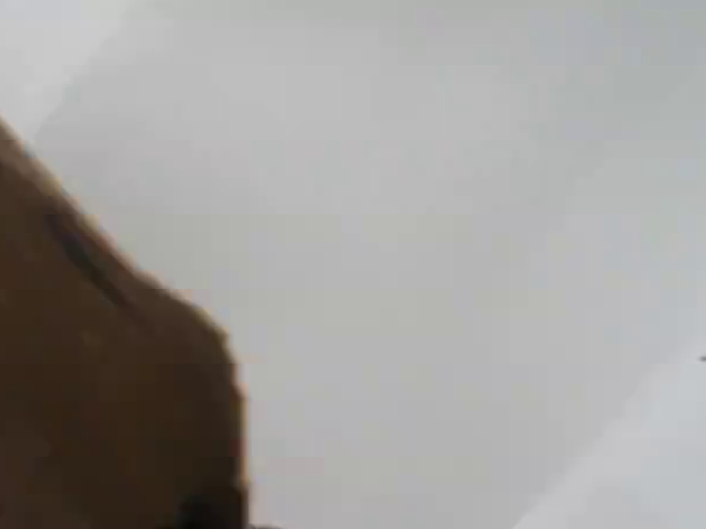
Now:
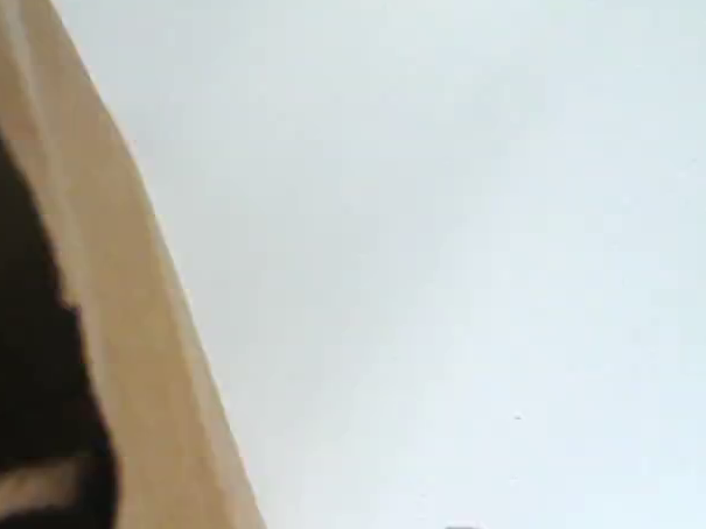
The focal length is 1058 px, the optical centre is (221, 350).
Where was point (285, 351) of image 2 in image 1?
out of view
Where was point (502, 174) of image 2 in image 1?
out of view
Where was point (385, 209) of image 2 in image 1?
out of view
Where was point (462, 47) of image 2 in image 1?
out of view
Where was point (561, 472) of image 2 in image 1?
out of view
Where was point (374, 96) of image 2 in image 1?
out of view
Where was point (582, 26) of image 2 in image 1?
out of view
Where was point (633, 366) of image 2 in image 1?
out of view
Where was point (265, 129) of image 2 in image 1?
out of view
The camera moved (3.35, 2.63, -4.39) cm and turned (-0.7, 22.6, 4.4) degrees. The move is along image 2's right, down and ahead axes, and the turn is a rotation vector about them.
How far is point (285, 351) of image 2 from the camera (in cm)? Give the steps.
Same point in image 1: out of view, so can't triangulate
Depth: about 35.2 cm
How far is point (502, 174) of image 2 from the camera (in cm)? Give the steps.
Same point in image 1: out of view, so can't triangulate
Depth: about 34.5 cm
